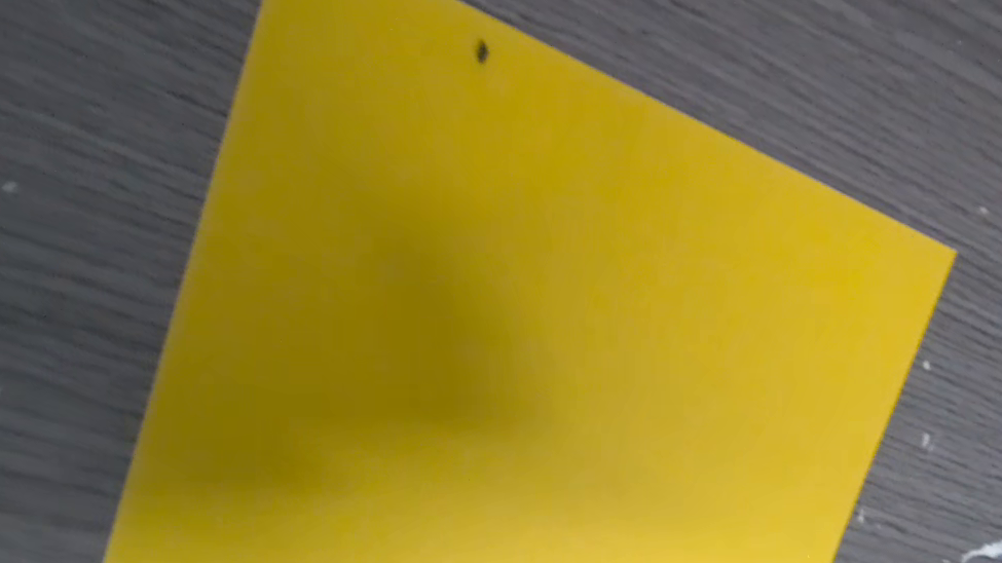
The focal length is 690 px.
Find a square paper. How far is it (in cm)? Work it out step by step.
Position in the image: (494, 403)
Endpoints: (164, 346), (841, 539)
Span in pixels = sqrt((841 - 164)^2 + (539 - 346)^2) = 704 px
True span: about 14.4 cm
Depth = focal length * true span / span in pixels = 690 * 14.4 / 704 = 14.1 cm
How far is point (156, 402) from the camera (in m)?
0.115
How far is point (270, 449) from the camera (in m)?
0.121
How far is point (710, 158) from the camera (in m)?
0.132
